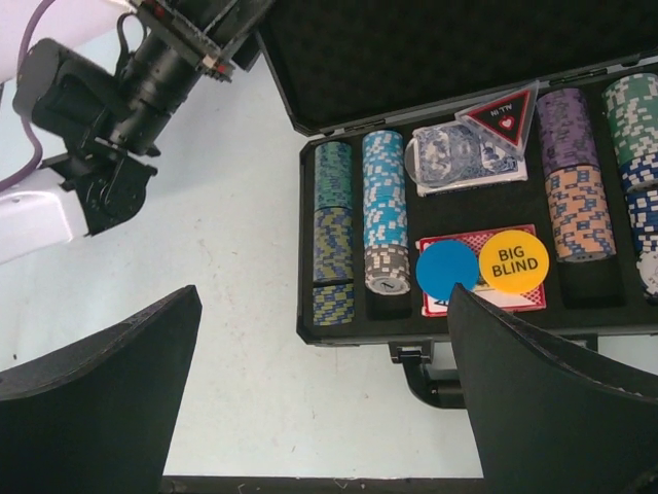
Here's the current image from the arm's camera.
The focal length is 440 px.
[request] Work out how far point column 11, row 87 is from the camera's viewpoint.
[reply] 85.1 centimetres
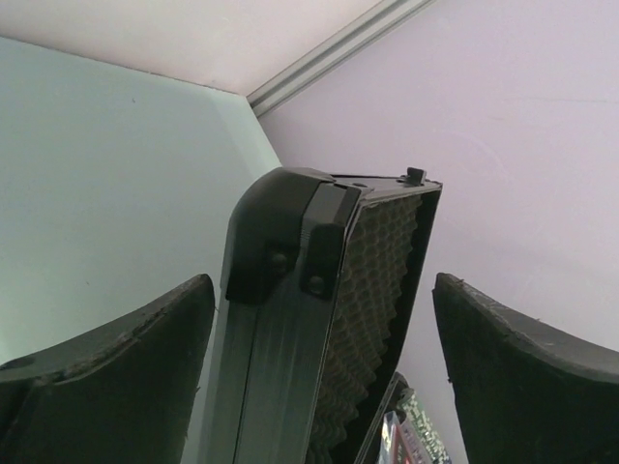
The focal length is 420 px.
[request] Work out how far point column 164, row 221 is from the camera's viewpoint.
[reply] 33.0 centimetres
